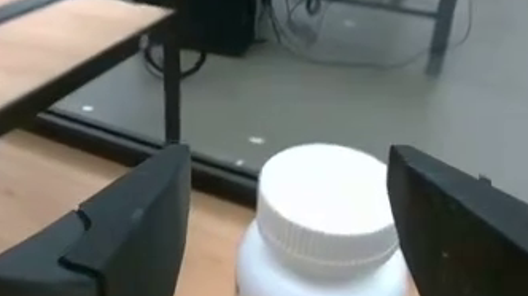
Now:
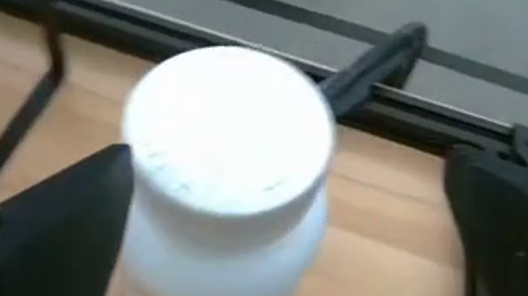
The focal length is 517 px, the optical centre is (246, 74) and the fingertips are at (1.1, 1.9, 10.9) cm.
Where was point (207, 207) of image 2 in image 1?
[313, 228]
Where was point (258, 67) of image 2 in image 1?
[346, 158]
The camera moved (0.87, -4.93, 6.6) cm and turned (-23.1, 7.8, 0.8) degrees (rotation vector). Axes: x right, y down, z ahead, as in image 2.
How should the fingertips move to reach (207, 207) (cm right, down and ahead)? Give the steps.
Match in image 1: (313, 228)
Lens distortion: small
With the camera's turn undone = (313, 228) rotated by (23.1, -7.8, -0.8) degrees = (241, 14)
Parallax in y = 14 - 207 = -193 px
Pixels from centre = 14 - 74 = -60 px
Depth = (focal length * move down - pixels from centre * move ahead) / parallax = (517 * (-4.93) - (-60) * 6.6) / (-193) = (-2548.81 - (-396)) / (-193) = -2152.81 / (-193) = 11.2 cm
Right of the camera = (x - centre x) * depth / focal length = (207 - 246) * 11.2 / 517 = -0.8 cm
Down from the camera = (y - centre y) * depth / focal length = (207 - 74) * 11.2 / 517 = 2.9 cm
Offset = (right, down, depth) - fingertips = (-0.8, 2.9, 11.2) - (1.1, 1.9, 10.9) = (-1.9, 1.0, 0.3) cm
Between the fingers? maybe
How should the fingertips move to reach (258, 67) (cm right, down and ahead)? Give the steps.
Match in image 1: (346, 158)
Lens distortion: small
With the camera's turn undone = (346, 158) rotated by (23.1, -7.8, -0.8) degrees = (274, -55)
Parallax in y = -55 - 67 = -122 px
Pixels from centre = -55 - 74 = -129 px
Depth = (focal length * move down - pixels from centre * move ahead) / parallax = (517 * (-4.93) - (-129) * 6.6) / (-122) = (-2548.81 - (-851.4)) / (-122) = -1697.41 / (-122) = 13.9 cm
Right of the camera = (x - centre x) * depth / focal length = (258 - 246) * 13.9 / 517 = 0.3 cm
Down from the camera = (y - centre y) * depth / focal length = (67 - 74) * 13.9 / 517 = -0.2 cm
Offset = (right, down, depth) - fingertips = (0.3, -0.2, 13.9) - (1.1, 1.9, 10.9) = (-0.8, -2.1, 3.0) cm
Between the fingers? no
